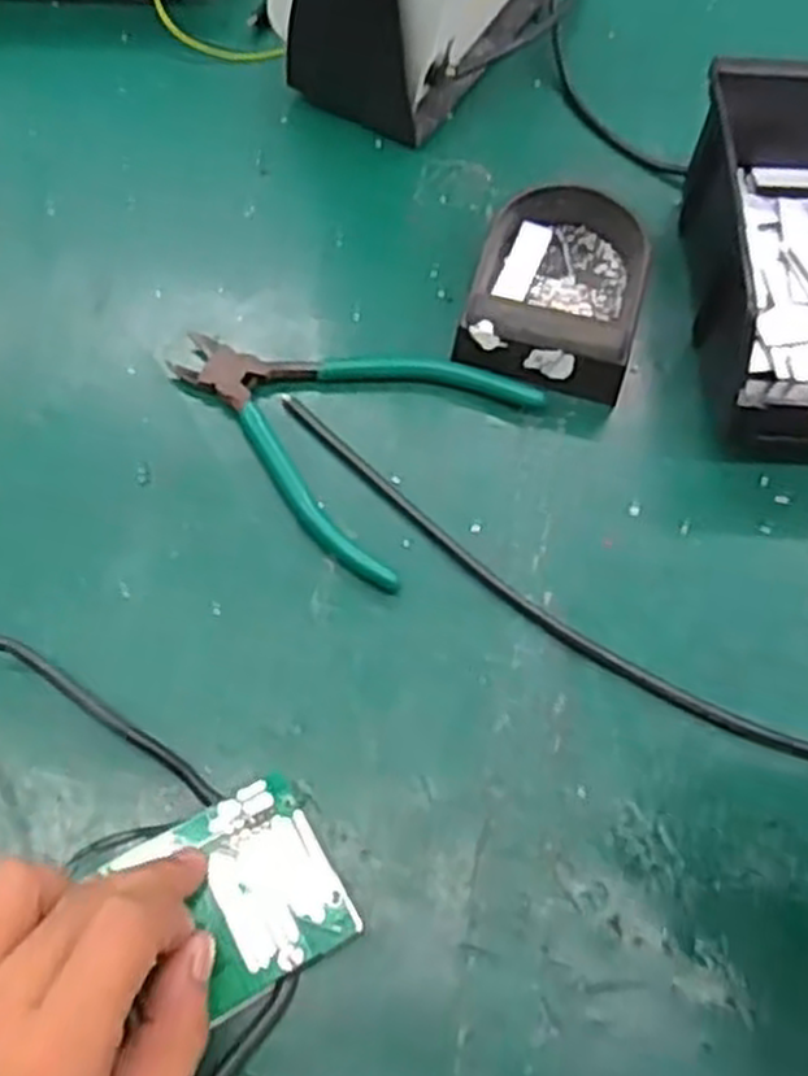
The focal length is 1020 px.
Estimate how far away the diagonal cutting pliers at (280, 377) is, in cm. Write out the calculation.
Edges: (171, 373), (547, 408)
Actual size across the view ≈ 16.9 cm
Size in pixels = √((547 − 171)² + (408 − 373)²) = 378 px
Distance from the camera = focal length × actual size / size in pixels = 1020 × 16.9 / 378 = 45.6 cm
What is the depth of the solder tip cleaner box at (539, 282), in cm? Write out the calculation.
Edges: (591, 189), (530, 384)
Actual size across the view ≈ 9.5 cm
Size in pixels = √((591 − 530)² + (384 − 189)²) = 204 px
Distance from the camera = focal length × actual size / size in pixels = 1020 × 9.5 / 204 = 47.5 cm
